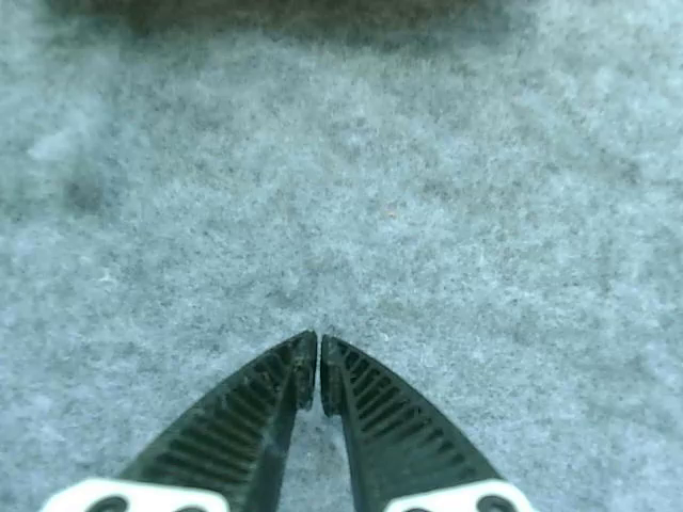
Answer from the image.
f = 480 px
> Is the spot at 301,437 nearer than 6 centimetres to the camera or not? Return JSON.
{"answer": false}
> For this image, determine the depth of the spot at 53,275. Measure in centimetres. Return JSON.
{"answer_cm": 13.4}
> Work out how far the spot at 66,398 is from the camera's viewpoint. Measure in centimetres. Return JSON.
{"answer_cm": 13.0}
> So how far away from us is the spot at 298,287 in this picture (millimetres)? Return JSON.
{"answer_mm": 137}
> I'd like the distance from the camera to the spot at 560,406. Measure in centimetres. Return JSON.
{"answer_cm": 13.5}
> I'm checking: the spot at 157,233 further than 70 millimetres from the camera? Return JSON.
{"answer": true}
